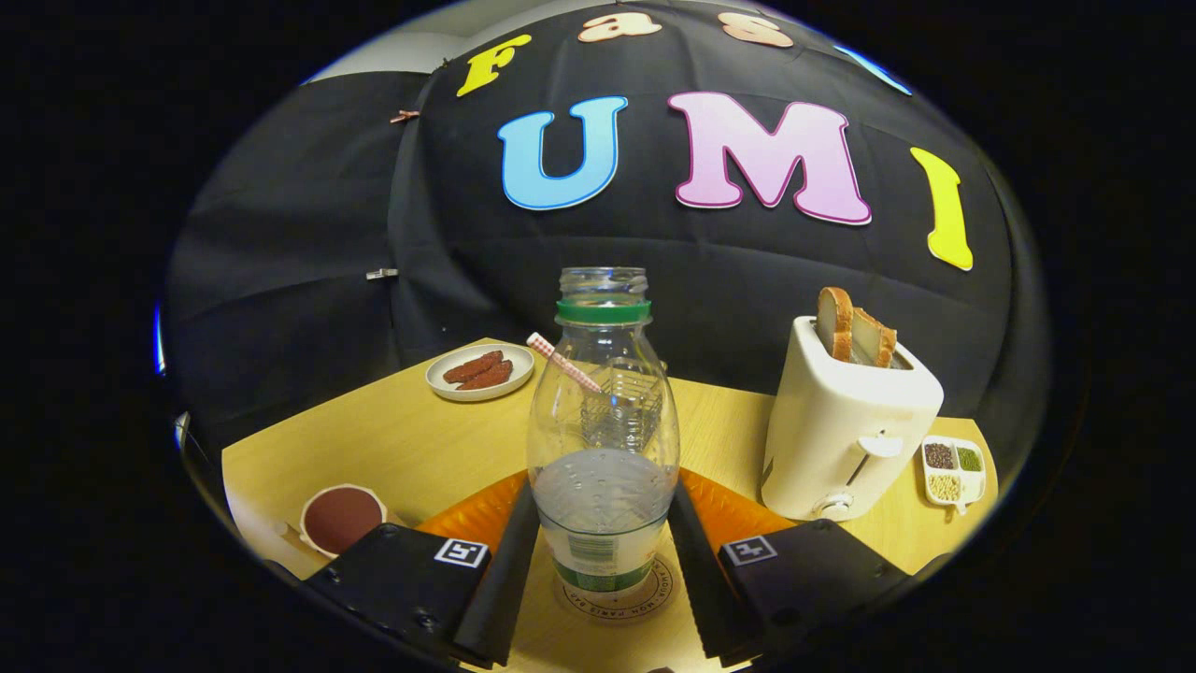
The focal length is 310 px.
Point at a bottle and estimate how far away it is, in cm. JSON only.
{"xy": [604, 442], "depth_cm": 9.4}
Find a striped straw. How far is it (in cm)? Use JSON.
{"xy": [537, 342], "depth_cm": 25.4}
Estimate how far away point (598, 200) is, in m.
0.523
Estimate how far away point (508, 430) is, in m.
0.383
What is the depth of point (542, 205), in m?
0.576
